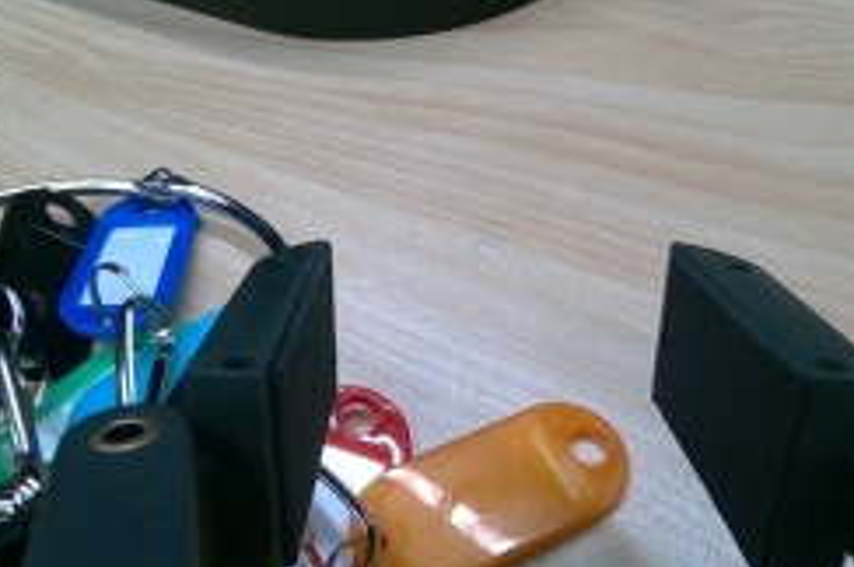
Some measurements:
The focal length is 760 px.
Am I right that the glossy orange plastic key tag located at (523, 481) is wider than 4.2 cm? (Y/N)
N
Estimate how far from the lens the glossy orange plastic key tag located at (523, 481) is. Round it.
12 cm
real length of the glossy orange plastic key tag located at (523, 481)? Round it.
4 cm
